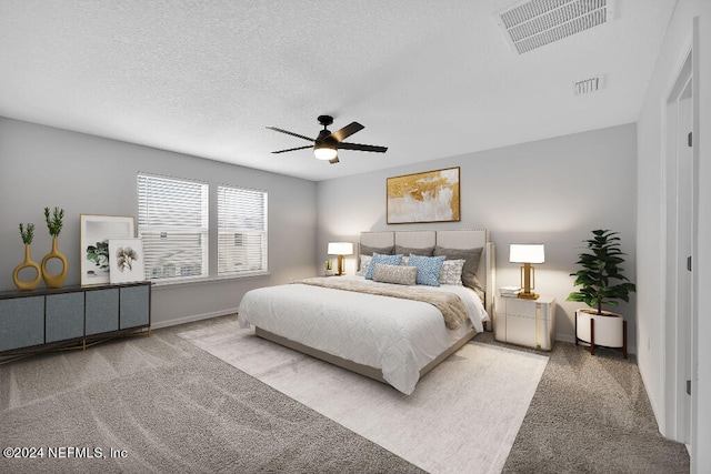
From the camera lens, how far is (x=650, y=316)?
230 centimetres

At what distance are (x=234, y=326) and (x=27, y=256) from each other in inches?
93.8

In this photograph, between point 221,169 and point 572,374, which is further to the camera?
point 221,169

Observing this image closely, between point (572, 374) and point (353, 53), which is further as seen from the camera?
point (572, 374)

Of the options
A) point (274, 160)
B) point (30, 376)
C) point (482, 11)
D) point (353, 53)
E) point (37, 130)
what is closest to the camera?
point (482, 11)

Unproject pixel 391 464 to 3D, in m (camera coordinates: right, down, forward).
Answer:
(0.21, 1.30, 1.67)

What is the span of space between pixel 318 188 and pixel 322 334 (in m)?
4.30

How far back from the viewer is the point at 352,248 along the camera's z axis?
5.68 metres

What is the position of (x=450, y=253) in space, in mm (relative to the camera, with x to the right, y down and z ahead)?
(1398, 245, 4316)

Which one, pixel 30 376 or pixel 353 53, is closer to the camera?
pixel 353 53

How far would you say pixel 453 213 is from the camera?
465 cm

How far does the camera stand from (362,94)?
270 cm

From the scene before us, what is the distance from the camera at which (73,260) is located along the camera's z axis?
363 cm

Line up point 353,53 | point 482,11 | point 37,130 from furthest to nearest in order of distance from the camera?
point 37,130 → point 353,53 → point 482,11

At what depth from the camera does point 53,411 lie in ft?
7.20

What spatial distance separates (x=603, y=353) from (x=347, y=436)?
313cm

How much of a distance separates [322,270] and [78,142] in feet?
14.4

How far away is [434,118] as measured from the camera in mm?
3238

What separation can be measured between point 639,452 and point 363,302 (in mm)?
2115

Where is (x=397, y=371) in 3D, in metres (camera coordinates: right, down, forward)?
(0.33, 1.07, 2.32)

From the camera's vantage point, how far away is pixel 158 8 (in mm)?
1694

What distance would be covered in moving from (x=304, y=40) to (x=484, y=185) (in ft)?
11.0

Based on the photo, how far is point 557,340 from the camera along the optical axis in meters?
3.76
